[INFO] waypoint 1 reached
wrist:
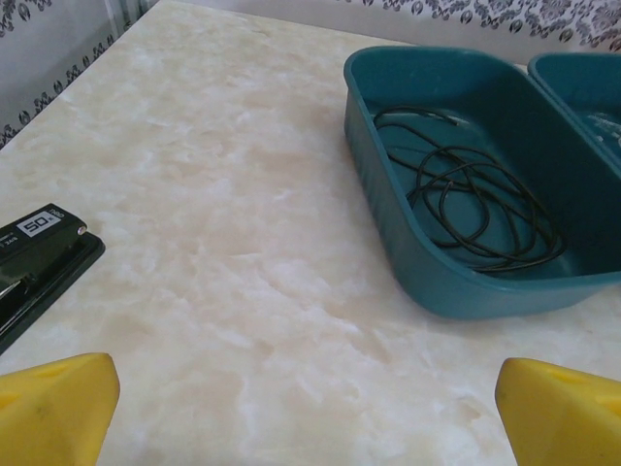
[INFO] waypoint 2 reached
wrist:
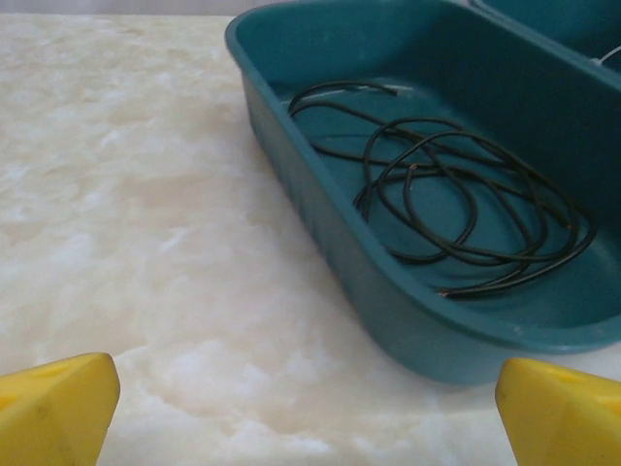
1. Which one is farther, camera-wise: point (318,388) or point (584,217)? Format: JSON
{"value": "point (584,217)"}
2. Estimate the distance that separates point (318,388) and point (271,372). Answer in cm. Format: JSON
{"value_cm": 2.0}
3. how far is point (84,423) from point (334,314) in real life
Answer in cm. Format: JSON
{"value_cm": 10.7}
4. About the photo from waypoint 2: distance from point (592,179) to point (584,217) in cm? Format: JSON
{"value_cm": 2.1}
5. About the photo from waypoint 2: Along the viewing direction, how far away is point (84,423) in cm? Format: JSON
{"value_cm": 8.2}
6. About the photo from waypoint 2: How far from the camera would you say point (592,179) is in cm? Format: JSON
{"value_cm": 19.6}
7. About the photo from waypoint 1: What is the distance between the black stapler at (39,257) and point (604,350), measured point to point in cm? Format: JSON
{"value_cm": 34.9}
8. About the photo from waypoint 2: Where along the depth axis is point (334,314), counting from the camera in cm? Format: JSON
{"value_cm": 17.0}
